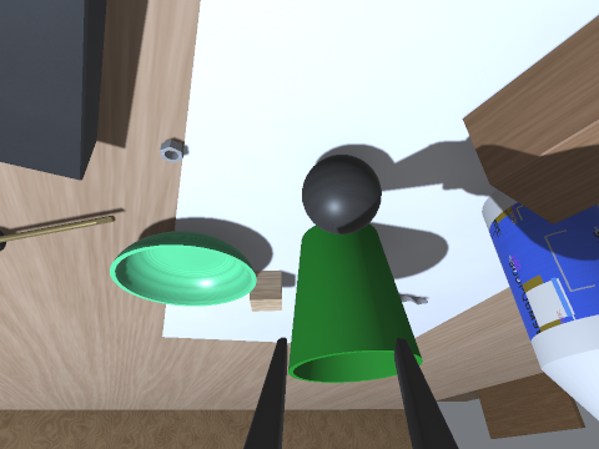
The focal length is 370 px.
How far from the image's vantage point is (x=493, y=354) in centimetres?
57.7

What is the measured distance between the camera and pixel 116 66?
0.149m

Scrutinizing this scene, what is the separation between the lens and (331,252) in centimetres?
22.6

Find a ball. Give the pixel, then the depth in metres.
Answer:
[341, 193], 0.168 metres

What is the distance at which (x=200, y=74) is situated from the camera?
0.496ft

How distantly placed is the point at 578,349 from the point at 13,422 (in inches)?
37.67

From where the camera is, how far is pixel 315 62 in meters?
0.149

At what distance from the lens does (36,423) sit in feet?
2.490

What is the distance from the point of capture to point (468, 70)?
15.4 cm

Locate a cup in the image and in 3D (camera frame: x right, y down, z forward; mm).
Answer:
(346, 309), at (25, 46, 199)

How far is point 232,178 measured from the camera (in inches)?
8.07

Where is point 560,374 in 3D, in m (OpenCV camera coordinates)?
(0.124, 0.072, 0.175)

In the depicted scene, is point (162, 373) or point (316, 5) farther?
point (162, 373)

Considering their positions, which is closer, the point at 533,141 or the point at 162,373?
the point at 533,141

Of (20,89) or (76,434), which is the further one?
(76,434)

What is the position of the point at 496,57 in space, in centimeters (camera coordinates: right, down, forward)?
(8.0, -6.7, 15.0)

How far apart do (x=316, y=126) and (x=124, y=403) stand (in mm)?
798

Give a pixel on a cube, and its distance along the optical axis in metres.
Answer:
(267,291), 0.288 metres

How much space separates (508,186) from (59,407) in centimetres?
91.1

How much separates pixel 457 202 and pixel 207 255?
170 mm

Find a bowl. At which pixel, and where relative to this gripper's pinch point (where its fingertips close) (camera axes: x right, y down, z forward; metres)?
[184,270], offset (-0.101, -0.011, 0.145)

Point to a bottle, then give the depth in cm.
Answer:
(594, 321), 16.4 cm

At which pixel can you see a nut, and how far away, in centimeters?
(171,155), 18.5 centimeters
